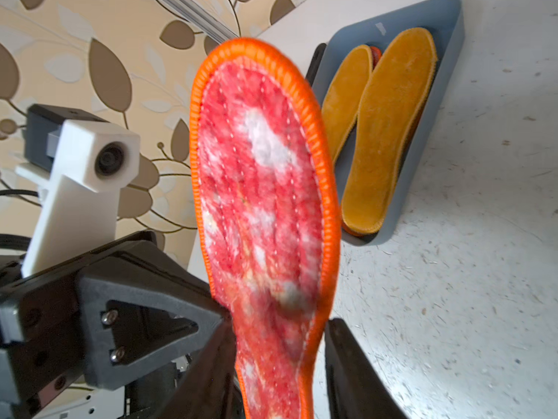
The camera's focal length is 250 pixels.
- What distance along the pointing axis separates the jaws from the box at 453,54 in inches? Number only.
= 9.4
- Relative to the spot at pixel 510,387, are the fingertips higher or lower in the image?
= higher
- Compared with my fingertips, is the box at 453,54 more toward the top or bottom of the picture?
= top
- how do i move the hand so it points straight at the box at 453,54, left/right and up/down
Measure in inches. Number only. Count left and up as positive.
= -7.4, 3.7
